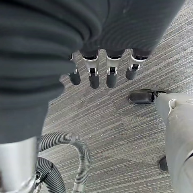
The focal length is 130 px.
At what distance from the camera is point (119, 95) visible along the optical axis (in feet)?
2.050

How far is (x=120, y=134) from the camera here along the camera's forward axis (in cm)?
64.4

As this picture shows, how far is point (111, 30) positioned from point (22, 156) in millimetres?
90

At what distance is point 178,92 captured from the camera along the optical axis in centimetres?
54.0

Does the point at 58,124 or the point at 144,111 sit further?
the point at 58,124

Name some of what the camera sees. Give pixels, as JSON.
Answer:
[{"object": "grey ribbed hose", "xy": [84, 158]}]

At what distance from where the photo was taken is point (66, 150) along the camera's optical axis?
75.4 centimetres

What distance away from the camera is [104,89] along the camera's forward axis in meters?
0.646

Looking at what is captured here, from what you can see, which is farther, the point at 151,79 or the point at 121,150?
the point at 121,150

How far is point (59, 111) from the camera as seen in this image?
2.443 ft

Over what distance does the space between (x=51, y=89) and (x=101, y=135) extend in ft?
2.141

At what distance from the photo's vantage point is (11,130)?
61 millimetres

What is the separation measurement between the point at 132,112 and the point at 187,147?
497 mm

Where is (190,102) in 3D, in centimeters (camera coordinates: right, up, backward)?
(19.3, -1.3, -25.5)

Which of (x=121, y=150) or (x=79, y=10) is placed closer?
(x=79, y=10)

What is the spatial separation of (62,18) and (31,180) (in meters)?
0.109

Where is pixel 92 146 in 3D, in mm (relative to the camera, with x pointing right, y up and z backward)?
(-21, -280, -702)

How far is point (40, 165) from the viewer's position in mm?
311
